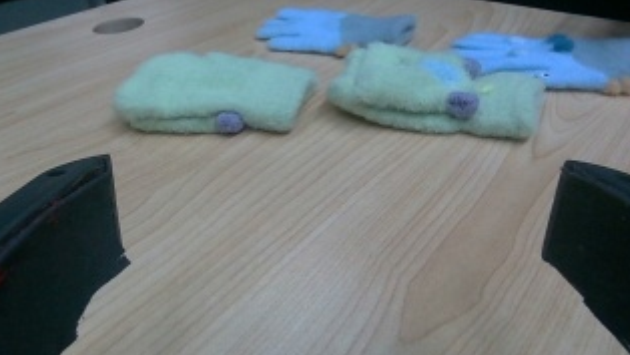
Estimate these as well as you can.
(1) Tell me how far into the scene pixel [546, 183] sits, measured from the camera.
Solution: 0.206 m.
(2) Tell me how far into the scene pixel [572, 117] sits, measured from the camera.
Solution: 0.251 m.
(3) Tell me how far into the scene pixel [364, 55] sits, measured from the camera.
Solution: 0.257 m.
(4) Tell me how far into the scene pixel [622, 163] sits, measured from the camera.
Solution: 0.217 m.
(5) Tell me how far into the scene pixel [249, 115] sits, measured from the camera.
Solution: 0.238 m.
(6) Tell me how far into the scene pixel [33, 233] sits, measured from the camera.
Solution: 0.064 m.
